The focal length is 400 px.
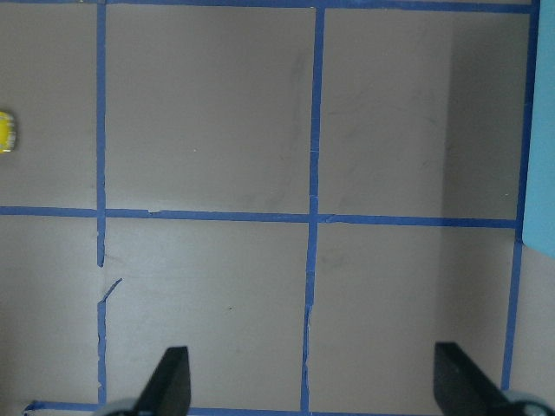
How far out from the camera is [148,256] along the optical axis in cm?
47.0

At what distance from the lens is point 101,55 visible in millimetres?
449

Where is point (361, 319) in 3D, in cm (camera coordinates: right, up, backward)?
(9.3, -13.5, -47.4)

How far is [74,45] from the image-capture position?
1.470ft

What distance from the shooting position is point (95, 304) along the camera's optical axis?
0.48m

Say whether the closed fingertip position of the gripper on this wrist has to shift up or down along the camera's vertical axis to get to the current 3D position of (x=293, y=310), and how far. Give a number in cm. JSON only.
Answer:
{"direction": "down", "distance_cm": 6.5}

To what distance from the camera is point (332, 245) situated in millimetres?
467

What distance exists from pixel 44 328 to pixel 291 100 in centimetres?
40.0

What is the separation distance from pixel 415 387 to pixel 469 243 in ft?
0.61

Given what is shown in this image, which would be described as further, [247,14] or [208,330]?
[208,330]

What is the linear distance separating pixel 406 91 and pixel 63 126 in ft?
1.28

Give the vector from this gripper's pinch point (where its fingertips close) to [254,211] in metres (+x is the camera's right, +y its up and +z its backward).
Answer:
(-0.043, 0.052, -0.304)

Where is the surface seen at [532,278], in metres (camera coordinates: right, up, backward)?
(0.293, -0.086, -0.468)

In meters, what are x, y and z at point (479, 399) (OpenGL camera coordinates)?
(0.055, -0.054, -0.112)

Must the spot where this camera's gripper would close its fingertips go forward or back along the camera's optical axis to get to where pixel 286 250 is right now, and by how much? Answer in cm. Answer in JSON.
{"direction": "forward", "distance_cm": 30.8}

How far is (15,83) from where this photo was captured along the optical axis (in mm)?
453

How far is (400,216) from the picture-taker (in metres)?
0.46

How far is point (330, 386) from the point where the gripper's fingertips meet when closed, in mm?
363

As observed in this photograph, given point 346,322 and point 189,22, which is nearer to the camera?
point 189,22

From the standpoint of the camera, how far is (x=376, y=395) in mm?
483

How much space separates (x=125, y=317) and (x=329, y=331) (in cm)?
24.3

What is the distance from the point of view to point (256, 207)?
1.521ft

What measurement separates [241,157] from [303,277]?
15.8cm

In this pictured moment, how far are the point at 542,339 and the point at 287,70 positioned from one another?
43.5 centimetres
